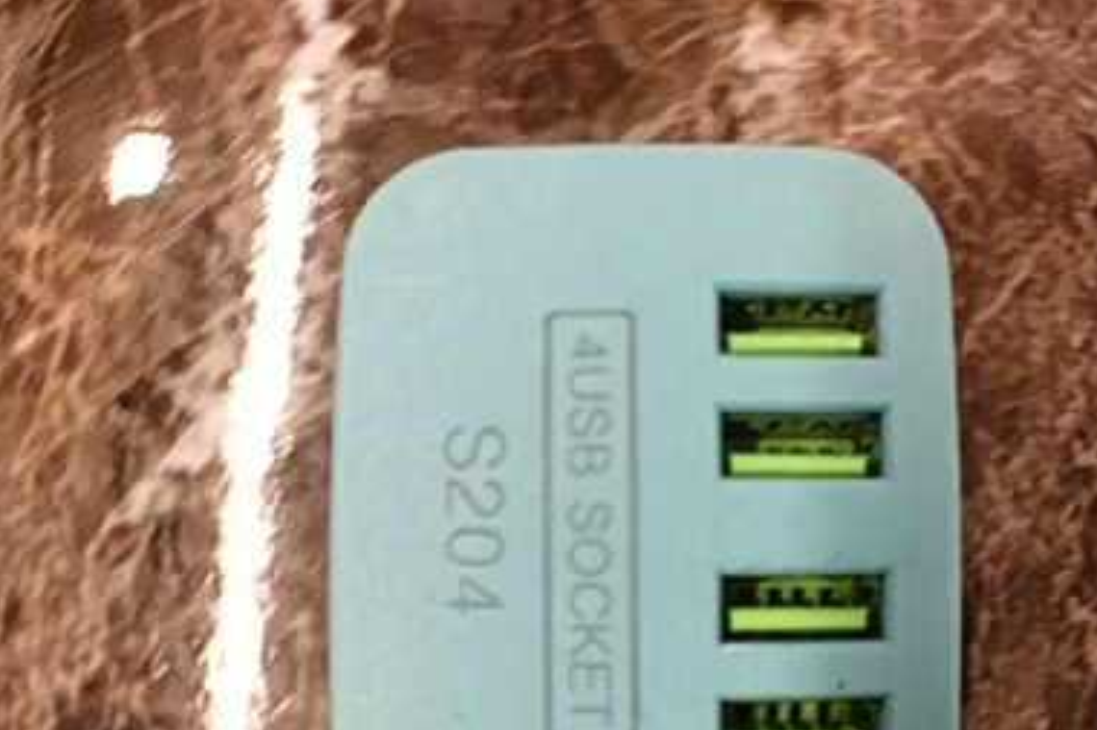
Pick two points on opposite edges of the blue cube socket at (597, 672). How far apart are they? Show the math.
Physical span ≈ 4.6 cm
Edges: (333, 672), (959, 672)
Span in the image = 959 - 333 = 626 px
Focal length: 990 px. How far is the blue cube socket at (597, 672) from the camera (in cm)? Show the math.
Depth = focal length × physical span / span in the image = 990 × 4.6 / 626 = 7.3 cm
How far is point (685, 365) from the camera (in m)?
0.071
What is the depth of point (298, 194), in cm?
10.6
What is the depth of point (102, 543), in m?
0.102
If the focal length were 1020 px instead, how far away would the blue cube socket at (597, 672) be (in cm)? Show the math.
Depth = focal length × physical span / span in the image = 1020 × 4.6 / 626 = 7.5 cm
